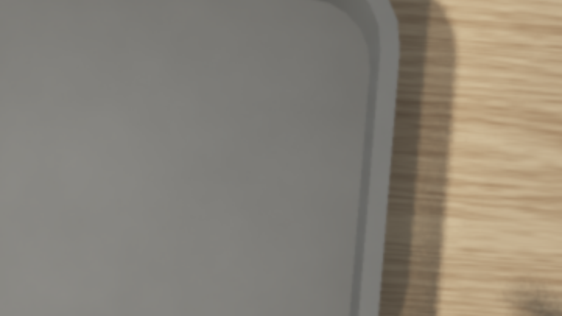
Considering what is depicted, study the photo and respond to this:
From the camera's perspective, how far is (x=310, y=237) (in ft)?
1.057

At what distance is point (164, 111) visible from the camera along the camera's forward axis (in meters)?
0.328

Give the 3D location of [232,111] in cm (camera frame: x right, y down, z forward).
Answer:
(-2.3, -2.2, 32.7)

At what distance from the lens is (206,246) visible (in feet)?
1.061

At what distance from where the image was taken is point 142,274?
323 millimetres

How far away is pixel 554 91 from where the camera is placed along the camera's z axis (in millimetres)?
326

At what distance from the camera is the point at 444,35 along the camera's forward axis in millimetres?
329

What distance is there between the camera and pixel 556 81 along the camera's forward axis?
0.327 meters

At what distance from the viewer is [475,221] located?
0.324 metres
